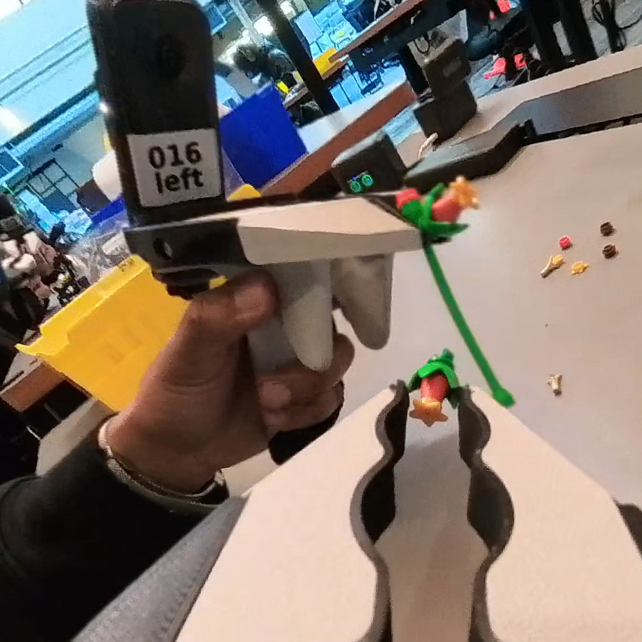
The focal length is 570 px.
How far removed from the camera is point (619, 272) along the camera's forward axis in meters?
0.294

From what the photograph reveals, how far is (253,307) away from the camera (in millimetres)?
225

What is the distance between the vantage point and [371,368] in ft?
1.263

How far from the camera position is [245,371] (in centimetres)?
27.7

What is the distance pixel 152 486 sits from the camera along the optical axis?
0.965 feet

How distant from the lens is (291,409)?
0.867 ft

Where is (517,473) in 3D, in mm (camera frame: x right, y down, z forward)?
(35, 27, 93)

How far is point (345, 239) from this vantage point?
18.3cm

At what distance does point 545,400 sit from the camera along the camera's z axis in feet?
0.809

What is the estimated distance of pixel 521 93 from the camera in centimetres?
74.7

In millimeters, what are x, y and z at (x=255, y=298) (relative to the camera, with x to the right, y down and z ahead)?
(-21, -5, 225)
